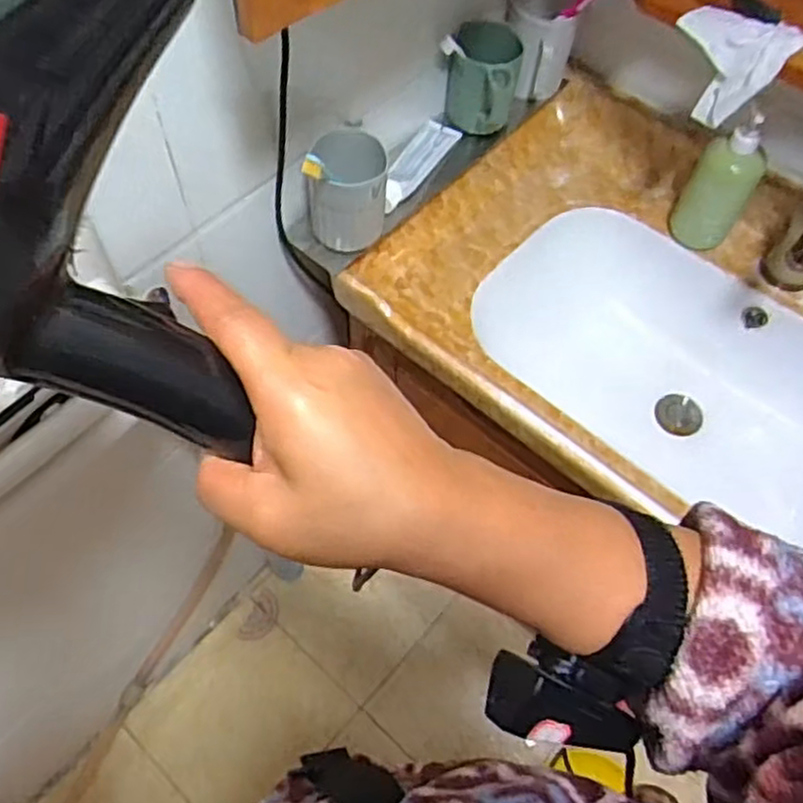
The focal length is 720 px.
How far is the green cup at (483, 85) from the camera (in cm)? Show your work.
Edge pixels: (488, 20), (480, 137)
Physical span: about 14.4 cm
Apparent span = sqrt((488 - 480)^2 + (137 - 20)^2) = 117 px
Distance = focal length * physical span / apparent span = 720 * 14.4 / 117 = 88.6 cm
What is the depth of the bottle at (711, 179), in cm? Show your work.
Edge pixels: (760, 111), (685, 248)
Physical span: about 18.8 cm
Apparent span = sqrt((760 - 685)^2 + (248 - 111)^2) = 156 px
Distance = focal length * physical span / apparent span = 720 * 18.8 / 156 = 86.8 cm
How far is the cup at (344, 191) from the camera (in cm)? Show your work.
Edge pixels: (344, 128), (344, 253)
Physical span: about 13.7 cm
Apparent span = 253 - 128 = 125 px
Distance = focal length * physical span / apparent span = 720 * 13.7 / 125 = 78.9 cm
